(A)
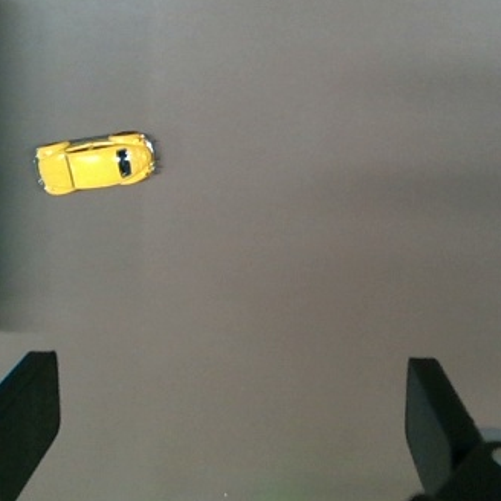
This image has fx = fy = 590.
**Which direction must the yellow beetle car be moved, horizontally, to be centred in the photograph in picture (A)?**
Right.

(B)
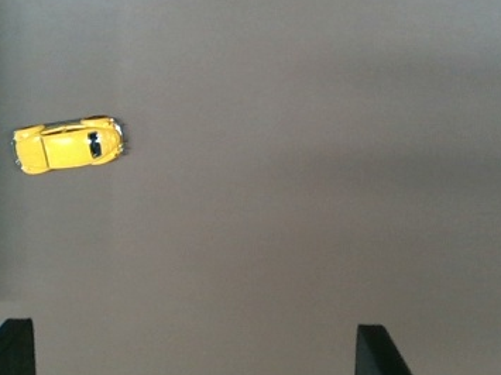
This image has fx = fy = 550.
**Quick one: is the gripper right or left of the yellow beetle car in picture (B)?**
Right.

